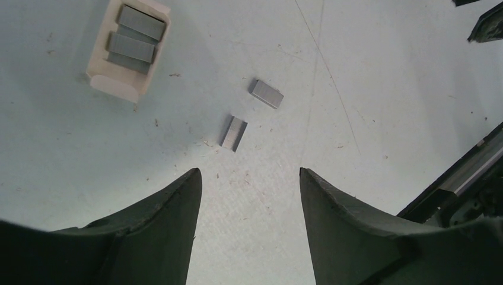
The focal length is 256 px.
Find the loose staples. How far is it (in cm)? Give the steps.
Location: (234, 132)
Edges: (227, 148), (239, 119)
Apparent size = √((239 - 227)² + (148 - 119)²) = 31 px
True size ≈ 2.6 cm
Distance from the camera = focal length · true size / apparent size = 256 · 2.6 / 31 = 21.5 cm
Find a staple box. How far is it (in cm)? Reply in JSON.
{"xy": [113, 83], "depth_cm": 15.8}
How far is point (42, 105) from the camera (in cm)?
16.0
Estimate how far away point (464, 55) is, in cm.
29.4
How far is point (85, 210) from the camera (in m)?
0.177
